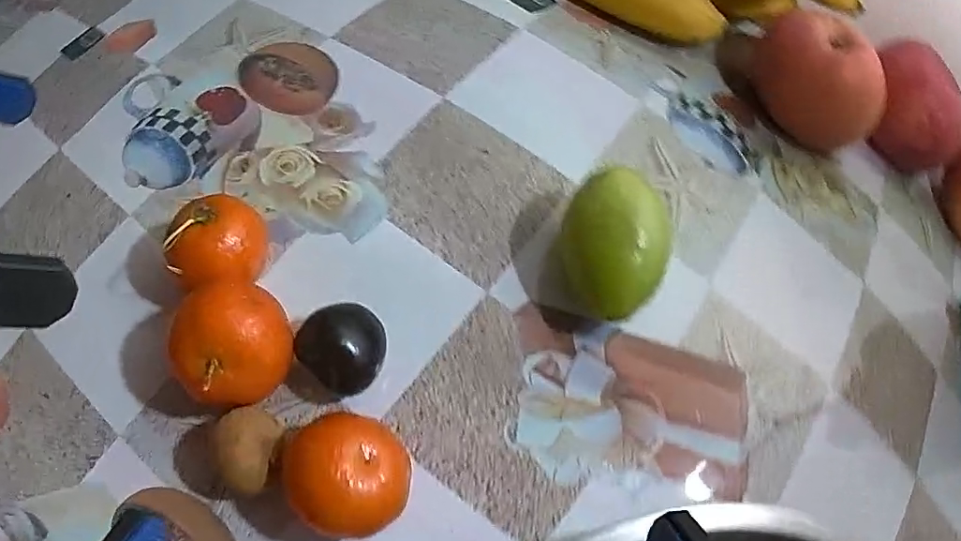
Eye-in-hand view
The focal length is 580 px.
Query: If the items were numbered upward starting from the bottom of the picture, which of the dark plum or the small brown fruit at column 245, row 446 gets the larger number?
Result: The dark plum.
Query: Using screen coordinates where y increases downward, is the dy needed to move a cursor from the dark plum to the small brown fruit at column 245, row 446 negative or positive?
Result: Positive.
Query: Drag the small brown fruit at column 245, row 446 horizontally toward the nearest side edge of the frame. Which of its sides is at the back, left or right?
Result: Right.
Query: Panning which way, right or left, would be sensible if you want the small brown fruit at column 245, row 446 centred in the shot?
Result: Left.
